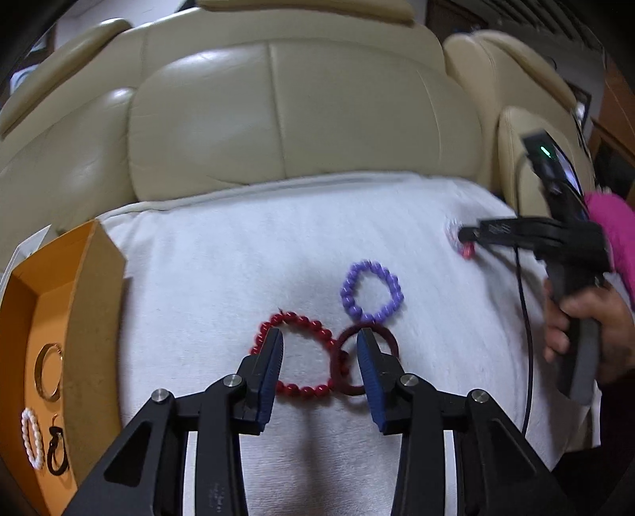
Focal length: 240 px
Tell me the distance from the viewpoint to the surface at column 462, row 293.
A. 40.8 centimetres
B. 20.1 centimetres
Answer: B
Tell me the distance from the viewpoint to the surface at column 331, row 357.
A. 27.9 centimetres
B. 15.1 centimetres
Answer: B
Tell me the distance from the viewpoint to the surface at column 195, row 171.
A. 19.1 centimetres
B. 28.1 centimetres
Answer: B
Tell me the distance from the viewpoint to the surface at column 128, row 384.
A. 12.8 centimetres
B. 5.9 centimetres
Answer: A
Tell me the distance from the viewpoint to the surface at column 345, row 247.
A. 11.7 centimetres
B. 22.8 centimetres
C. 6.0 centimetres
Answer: B
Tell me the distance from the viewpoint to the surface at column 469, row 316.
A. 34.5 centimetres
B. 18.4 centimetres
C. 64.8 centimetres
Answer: B
